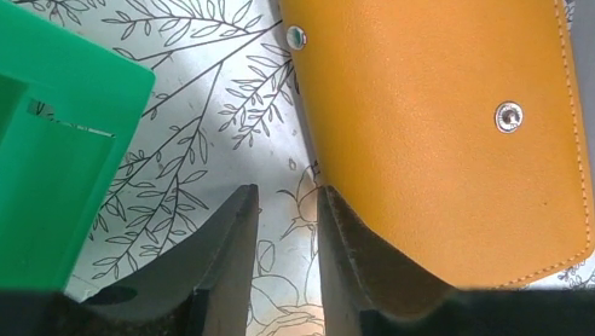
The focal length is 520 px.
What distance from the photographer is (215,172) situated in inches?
5.84

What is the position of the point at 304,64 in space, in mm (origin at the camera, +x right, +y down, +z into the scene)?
(2, -28, 141)

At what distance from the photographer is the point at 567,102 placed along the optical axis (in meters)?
0.147

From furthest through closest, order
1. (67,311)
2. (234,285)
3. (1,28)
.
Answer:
(234,285) > (1,28) > (67,311)

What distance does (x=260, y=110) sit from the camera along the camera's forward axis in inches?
5.88

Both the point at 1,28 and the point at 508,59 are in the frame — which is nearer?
the point at 1,28

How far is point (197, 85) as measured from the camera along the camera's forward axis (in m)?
0.142

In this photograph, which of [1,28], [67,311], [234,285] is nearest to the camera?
[67,311]

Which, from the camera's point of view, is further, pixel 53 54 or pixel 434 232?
pixel 434 232

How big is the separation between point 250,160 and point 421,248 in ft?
0.179

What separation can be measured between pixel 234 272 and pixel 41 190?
3.9 centimetres

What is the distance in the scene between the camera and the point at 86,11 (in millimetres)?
129

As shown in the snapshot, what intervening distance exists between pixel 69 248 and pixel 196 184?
46 mm

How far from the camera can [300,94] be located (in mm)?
153

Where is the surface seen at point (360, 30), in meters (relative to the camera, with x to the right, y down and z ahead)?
(0.016, -0.036, 0.133)

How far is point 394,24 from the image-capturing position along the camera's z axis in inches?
5.23

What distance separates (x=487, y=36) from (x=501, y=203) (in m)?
0.047

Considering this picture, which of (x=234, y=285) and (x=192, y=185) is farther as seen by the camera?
(x=192, y=185)

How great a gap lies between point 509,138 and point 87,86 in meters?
0.110

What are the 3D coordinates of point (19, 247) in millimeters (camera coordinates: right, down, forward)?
(-52, 15, 98)

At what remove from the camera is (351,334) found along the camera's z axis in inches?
2.86

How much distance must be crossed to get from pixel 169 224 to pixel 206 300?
3.08 inches

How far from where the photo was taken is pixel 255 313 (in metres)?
0.161
